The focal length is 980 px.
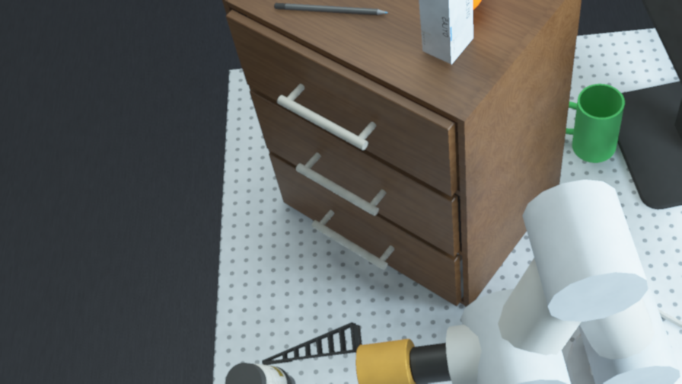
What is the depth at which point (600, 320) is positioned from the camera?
107.2 centimetres

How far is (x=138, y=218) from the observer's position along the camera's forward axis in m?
2.611

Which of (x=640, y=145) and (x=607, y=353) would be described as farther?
(x=640, y=145)

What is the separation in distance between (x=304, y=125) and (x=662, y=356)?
0.523 meters

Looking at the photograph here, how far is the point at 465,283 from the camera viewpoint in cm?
133.4

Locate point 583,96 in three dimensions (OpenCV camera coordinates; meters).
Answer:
(0.360, -0.142, 1.455)

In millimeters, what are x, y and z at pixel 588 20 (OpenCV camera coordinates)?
(709, -489, 2802)

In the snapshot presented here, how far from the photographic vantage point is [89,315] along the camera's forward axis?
96.98 inches

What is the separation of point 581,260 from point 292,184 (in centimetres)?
57.5

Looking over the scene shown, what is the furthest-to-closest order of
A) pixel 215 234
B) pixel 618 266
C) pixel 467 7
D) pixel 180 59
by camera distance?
pixel 180 59, pixel 215 234, pixel 467 7, pixel 618 266

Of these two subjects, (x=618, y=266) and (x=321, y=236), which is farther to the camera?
(x=321, y=236)

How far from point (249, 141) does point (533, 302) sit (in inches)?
27.83

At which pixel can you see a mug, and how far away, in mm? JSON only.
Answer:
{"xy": [594, 131], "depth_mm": 1438}

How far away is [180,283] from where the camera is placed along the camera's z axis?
2484mm

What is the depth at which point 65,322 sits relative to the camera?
2461 millimetres

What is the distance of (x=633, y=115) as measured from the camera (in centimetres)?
153.0

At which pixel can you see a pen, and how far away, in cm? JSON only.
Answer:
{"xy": [328, 9], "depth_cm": 113.6}

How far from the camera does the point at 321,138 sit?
1258 millimetres

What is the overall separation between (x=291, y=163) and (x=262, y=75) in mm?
196
